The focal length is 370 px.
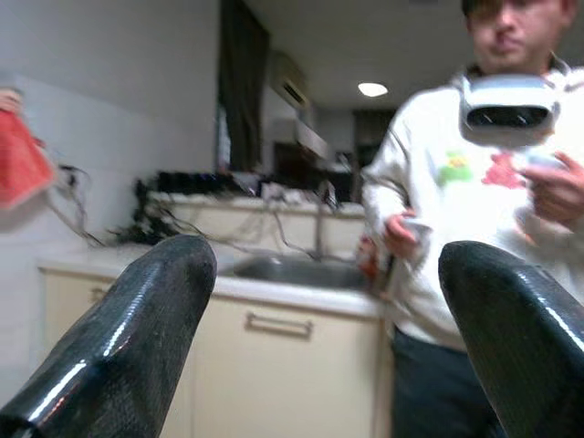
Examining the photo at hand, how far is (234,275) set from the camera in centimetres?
98.8

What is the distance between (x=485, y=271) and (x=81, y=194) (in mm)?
1411

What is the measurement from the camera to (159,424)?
2.72 inches

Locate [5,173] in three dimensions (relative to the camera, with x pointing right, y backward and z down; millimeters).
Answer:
(-754, -960, -121)

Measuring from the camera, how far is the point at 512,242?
62.1 cm

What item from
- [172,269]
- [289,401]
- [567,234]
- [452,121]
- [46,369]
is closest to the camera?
[46,369]

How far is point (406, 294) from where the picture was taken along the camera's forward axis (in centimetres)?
74.2

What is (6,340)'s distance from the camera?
998mm

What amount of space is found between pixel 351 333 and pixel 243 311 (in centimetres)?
27.2

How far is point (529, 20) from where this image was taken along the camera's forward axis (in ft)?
2.001

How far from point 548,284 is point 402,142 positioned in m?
0.759

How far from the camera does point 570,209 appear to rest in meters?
0.507

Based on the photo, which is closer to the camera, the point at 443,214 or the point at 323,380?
the point at 443,214

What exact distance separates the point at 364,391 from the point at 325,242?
0.606m

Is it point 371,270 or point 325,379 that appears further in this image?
point 371,270

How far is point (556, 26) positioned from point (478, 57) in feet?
0.407

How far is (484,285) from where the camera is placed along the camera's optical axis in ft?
0.256

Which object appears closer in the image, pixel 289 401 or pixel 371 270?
pixel 289 401

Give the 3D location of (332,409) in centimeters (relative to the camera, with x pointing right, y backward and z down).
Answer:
(9.0, -89.5, 45.8)

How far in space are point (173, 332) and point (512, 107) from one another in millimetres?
734

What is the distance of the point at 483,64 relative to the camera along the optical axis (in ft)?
2.288

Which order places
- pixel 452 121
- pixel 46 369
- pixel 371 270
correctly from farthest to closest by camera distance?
1. pixel 371 270
2. pixel 452 121
3. pixel 46 369

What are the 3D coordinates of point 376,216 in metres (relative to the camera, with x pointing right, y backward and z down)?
(0.173, -0.794, -0.007)
